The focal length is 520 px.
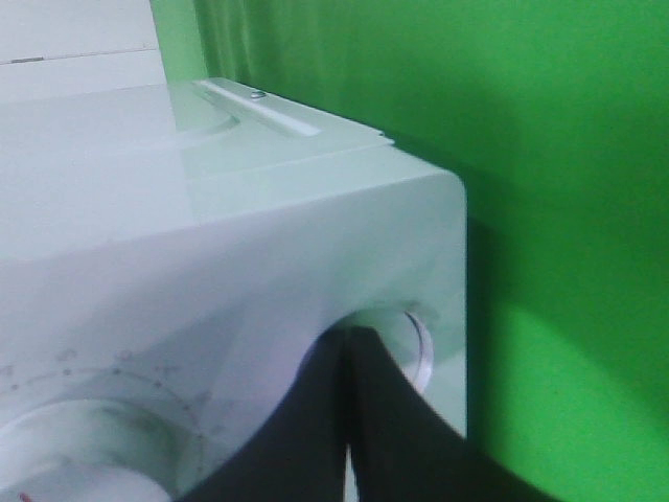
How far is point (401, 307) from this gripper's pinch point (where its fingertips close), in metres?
0.02

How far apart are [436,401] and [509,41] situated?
89 millimetres

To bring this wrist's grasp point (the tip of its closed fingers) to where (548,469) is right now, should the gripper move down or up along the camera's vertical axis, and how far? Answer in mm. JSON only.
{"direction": "down", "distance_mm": 29}

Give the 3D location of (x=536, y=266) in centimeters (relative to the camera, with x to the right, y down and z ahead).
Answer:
(4.8, 0.8, 12.4)

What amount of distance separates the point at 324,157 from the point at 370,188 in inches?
1.23

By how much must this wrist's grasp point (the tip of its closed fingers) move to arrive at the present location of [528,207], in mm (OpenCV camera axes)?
(46, -37, 4)

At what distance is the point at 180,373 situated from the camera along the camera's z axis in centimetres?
10.4

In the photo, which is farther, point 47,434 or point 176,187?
point 176,187

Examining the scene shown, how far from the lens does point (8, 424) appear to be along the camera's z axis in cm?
9.2

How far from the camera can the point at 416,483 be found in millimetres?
62

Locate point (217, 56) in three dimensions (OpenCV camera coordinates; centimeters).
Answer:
(-8.7, -13.0, 39.3)

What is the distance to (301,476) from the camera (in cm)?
6.3

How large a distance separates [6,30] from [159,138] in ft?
2.23

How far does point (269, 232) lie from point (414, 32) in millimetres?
86

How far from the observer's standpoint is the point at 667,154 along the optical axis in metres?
0.09

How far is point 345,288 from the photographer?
4.46 inches

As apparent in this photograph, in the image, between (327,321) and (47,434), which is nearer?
(47,434)

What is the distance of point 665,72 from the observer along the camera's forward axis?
89mm

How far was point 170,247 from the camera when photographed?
0.10 meters

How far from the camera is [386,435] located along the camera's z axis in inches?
2.99

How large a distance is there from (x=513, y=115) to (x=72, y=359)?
108mm

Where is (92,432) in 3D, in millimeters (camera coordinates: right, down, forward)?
(-42, 35, 91)

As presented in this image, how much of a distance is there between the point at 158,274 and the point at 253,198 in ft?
0.08

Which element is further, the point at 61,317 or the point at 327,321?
the point at 327,321

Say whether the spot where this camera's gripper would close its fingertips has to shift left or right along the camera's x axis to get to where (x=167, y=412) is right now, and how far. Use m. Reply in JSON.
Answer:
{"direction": "left", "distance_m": 0.033}
